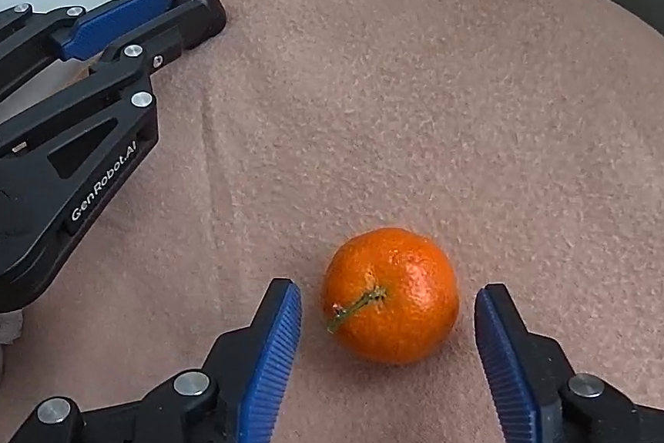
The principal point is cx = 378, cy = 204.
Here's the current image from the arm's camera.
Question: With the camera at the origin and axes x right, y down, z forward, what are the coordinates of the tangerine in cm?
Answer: (0.2, 2.9, 11.2)

